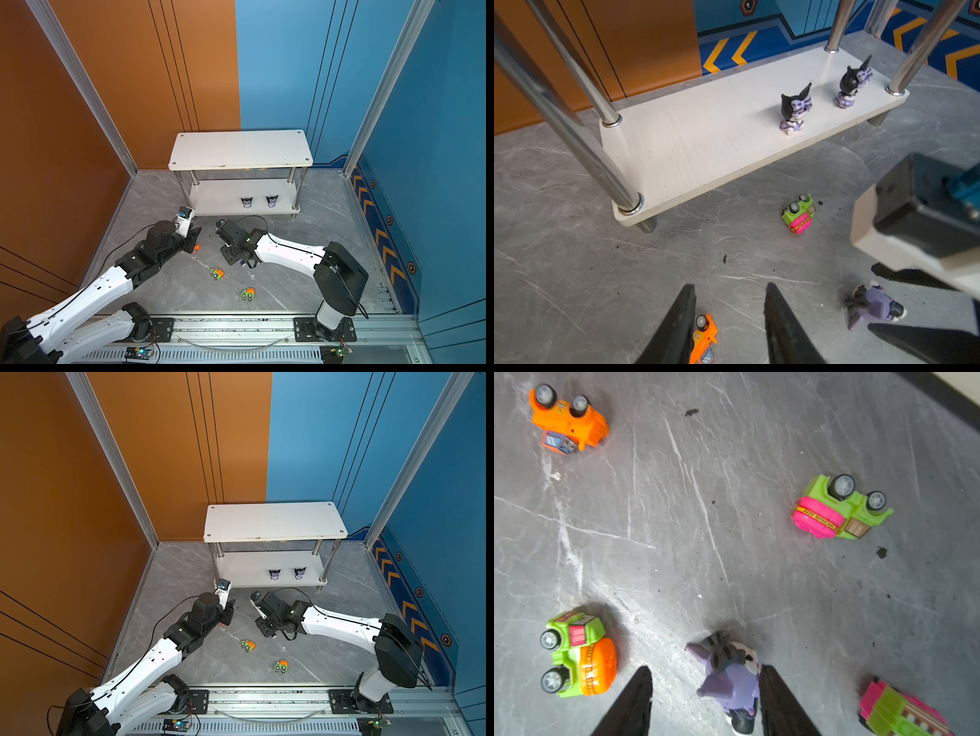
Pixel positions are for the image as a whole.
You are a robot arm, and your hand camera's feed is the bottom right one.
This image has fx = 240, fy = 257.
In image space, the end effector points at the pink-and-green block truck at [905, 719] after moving down.
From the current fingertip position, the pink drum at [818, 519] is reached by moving 3 inches to the right, 1 inch up and 3 inches forward.
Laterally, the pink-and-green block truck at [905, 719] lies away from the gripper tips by 4 inches to the right.
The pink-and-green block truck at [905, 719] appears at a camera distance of 5 inches.
